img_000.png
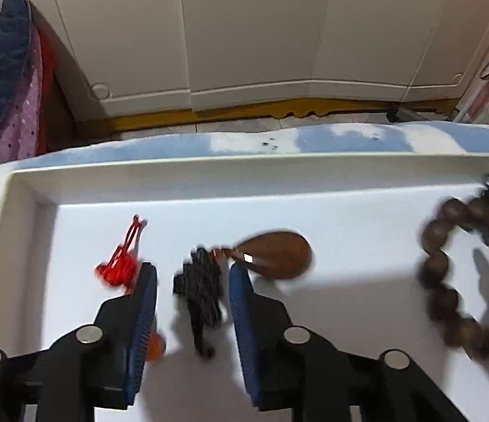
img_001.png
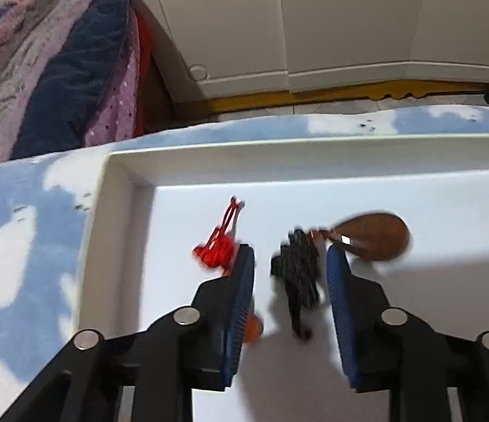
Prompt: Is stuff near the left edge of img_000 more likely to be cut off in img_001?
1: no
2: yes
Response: 1

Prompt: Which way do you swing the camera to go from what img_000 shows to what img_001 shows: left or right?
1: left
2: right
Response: 1

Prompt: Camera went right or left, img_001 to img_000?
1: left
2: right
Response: 2

